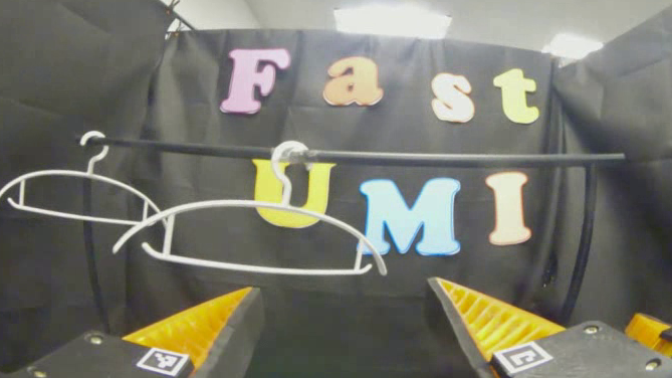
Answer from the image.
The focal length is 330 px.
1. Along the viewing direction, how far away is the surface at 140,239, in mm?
Approximately 1093 millimeters.
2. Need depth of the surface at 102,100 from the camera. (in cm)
95.4 centimeters from the camera.
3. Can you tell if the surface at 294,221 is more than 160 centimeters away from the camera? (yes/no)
no
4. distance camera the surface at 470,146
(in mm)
Around 1162 millimeters.
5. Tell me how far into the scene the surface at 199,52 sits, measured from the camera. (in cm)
It's roughly 125.9 centimeters from the lens.
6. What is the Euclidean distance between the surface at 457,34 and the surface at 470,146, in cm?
That's roughly 256.1 centimeters.
